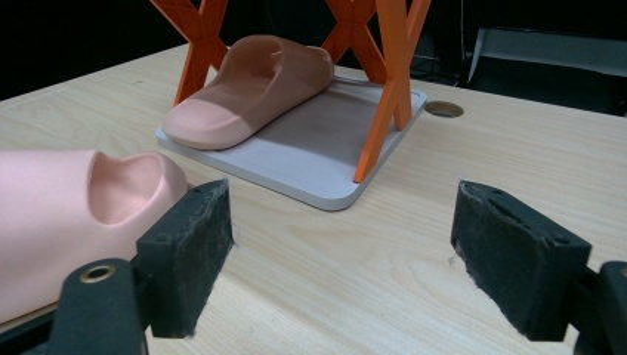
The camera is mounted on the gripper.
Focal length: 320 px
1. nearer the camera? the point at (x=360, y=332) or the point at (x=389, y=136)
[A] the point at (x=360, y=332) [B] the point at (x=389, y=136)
[A]
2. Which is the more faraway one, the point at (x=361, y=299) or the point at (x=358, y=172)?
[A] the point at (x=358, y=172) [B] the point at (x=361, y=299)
[A]
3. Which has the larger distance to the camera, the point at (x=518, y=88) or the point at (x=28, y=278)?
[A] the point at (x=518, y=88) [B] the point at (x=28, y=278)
[A]
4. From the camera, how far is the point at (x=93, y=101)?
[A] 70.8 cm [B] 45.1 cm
[B]
